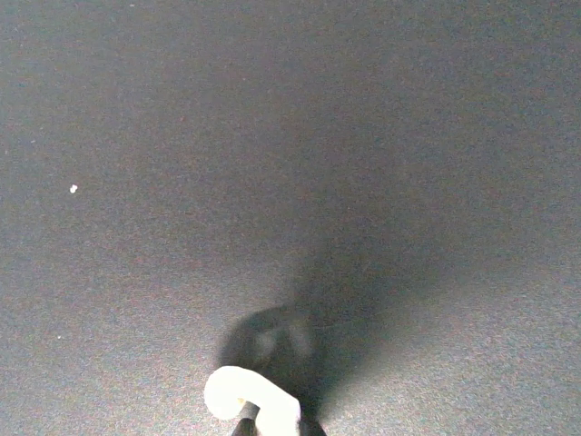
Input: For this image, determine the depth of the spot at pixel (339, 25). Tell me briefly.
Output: 3.8in or so.
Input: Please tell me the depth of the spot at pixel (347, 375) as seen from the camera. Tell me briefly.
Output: Somewhere near 4.2in.
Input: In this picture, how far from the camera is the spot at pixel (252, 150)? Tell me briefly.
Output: Maybe 4.0in.
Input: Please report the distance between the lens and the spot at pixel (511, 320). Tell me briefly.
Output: About 3.9in from the camera.
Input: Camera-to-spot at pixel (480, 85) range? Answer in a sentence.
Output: Its depth is about 3.7in.
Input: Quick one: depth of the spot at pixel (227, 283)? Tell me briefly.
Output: Maybe 4.3in.
